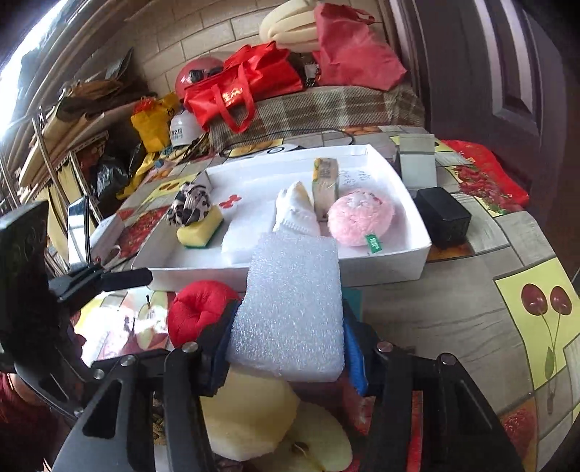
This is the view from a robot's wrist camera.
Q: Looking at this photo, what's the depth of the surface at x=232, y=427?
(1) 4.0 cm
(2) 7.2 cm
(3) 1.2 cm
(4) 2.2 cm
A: 2
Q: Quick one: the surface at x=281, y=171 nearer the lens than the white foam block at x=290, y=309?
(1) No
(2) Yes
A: 1
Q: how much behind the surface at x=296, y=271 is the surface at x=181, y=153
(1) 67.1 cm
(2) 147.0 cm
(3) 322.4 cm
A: 1
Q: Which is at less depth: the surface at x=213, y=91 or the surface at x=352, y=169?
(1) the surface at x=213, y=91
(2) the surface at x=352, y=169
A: 2
